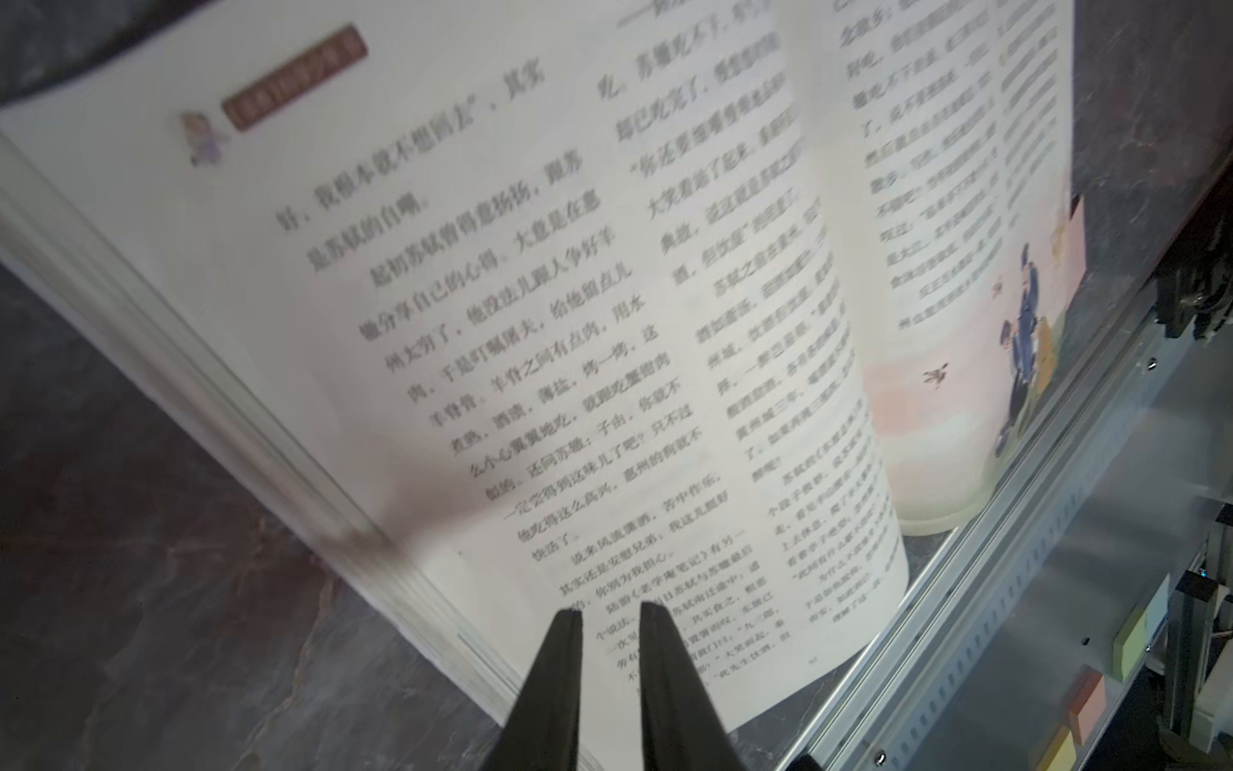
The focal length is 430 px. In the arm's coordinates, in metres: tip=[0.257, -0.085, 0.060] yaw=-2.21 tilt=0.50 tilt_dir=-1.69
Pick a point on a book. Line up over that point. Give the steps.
Book: pixel (597, 298)
Spot straight below the gripper: (554, 527)
Offset right in the image: about 0.009 m
Offset up in the image: about 0.065 m
Image right, in the arm's axes = (cos(yaw), sin(yaw)) = (cos(-2.21), sin(-2.21)) = (-0.597, -0.803)
Image up, in the arm's axes = (-sin(yaw), cos(yaw)) = (0.803, -0.597)
Move = offset right * image right + offset up * image up = 0.009 * (-0.597, -0.803) + 0.065 * (0.803, -0.597) = (0.047, -0.046) m
Target = tip + move = (0.257, -0.085) + (0.047, -0.046) = (0.304, -0.131) m
Distance to move = sqrt(0.047^2 + (-0.046)^2) = 0.066 m
Already lined up (within 0.02 m)? 0.066 >= 0.02, so no
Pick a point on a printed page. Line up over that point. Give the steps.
Printed page: pixel (935, 84)
Spot straight below the gripper: (554, 527)
Offset right in the image: about 0.116 m
Offset up in the image: about 0.122 m
Image right, in the arm's axes = (cos(yaw), sin(yaw)) = (cos(-2.21), sin(-2.21)) = (-0.597, -0.803)
Image up, in the arm's axes = (-sin(yaw), cos(yaw)) = (0.803, -0.597)
Move = offset right * image right + offset up * image up = 0.116 * (-0.597, -0.803) + 0.122 * (0.803, -0.597) = (0.029, -0.166) m
Target = tip + move = (0.257, -0.085) + (0.029, -0.166) = (0.286, -0.251) m
Distance to move = sqrt(0.029^2 + (-0.166)^2) = 0.169 m
Already lined up (within 0.02 m)? 0.169 >= 0.02, so no
